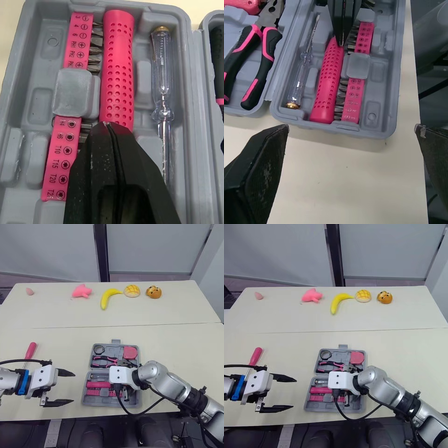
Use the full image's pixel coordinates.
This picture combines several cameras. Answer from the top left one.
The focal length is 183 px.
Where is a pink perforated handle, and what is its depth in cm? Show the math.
Location: (117, 70)
Edges: (102, 69), (132, 70)
Apparent size = √((132 - 102)² + (70 - 69)²) = 30 px
Real size ≈ 2.0 cm
Depth = focal length × real size / apparent size = 183 × 2.0 / 30 = 12.2 cm
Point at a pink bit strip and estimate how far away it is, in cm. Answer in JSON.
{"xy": [64, 154], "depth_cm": 10.5}
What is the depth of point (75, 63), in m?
0.121
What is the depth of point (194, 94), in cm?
11.5
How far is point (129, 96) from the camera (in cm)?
11.7
